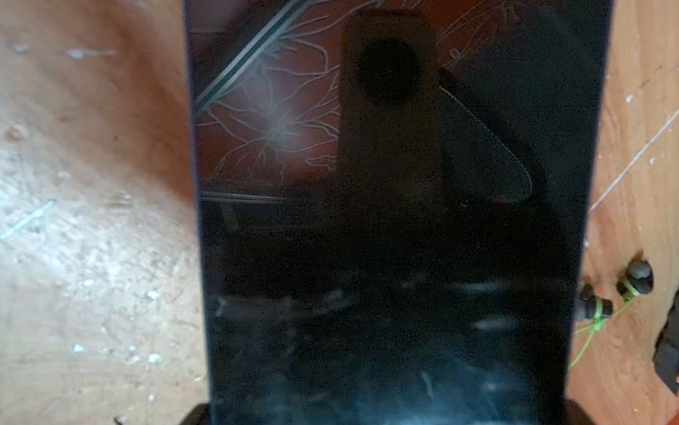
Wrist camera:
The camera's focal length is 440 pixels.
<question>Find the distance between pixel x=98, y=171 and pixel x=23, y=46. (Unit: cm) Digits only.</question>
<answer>2.8</answer>
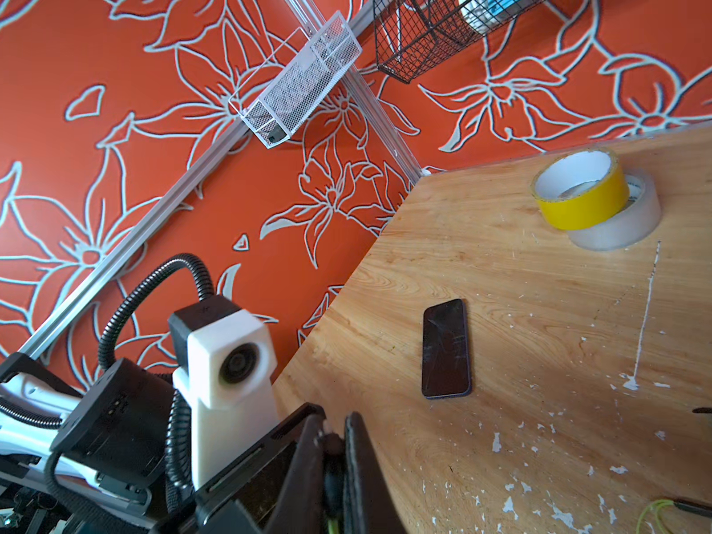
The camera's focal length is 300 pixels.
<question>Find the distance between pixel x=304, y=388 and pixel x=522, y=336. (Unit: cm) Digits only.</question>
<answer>43.1</answer>
